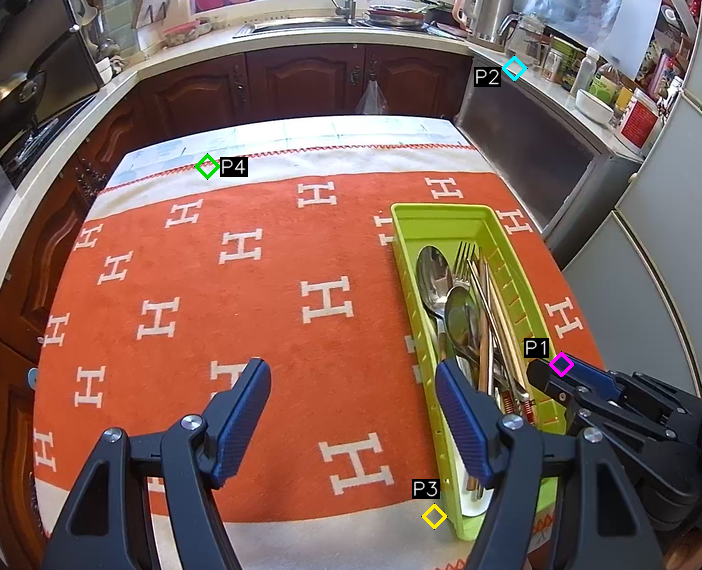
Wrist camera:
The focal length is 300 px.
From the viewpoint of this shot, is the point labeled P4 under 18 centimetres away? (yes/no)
no
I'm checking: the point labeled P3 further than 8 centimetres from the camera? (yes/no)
yes
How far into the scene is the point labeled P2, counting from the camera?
60.4 centimetres
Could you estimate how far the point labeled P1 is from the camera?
16.3 centimetres
